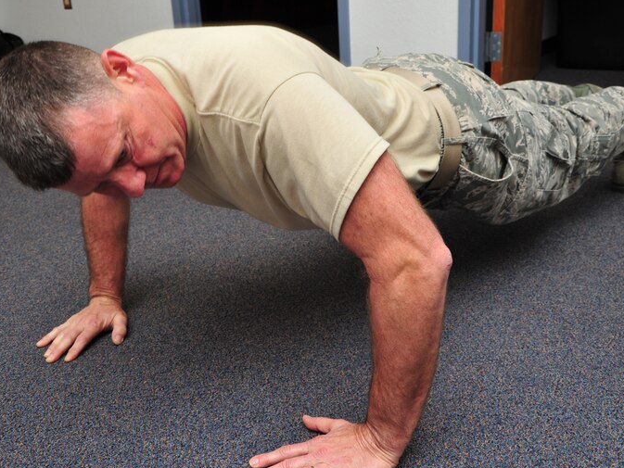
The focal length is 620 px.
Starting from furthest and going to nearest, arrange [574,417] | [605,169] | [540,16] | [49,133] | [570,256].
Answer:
[540,16]
[605,169]
[570,256]
[574,417]
[49,133]

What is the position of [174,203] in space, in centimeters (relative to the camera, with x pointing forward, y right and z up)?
(179, -40, 9)

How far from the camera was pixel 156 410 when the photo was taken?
3.12 ft

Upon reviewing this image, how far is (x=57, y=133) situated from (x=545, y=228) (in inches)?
44.8

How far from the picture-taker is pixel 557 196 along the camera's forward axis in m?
1.29

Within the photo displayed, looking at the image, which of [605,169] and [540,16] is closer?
[605,169]

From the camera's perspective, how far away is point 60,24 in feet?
11.4

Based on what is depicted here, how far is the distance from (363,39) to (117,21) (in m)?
1.49

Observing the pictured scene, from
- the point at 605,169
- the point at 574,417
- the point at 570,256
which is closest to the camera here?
the point at 574,417

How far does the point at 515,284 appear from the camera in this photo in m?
1.24

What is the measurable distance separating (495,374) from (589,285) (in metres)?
0.36

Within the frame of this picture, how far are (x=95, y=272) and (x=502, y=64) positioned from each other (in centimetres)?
170

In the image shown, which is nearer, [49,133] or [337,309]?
[49,133]

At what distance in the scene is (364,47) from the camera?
237 cm

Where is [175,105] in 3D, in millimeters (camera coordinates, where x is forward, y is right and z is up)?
(818, -182, 172)

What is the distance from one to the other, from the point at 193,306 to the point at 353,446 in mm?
534

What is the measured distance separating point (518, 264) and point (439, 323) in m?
0.65

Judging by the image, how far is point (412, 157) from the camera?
99cm

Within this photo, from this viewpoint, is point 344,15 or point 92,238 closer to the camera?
point 92,238

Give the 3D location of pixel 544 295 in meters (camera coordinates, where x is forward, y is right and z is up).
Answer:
(1.19, 0.45, -0.12)

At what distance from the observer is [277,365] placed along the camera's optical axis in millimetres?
1042

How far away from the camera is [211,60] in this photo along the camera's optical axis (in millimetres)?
809

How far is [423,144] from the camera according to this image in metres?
1.00
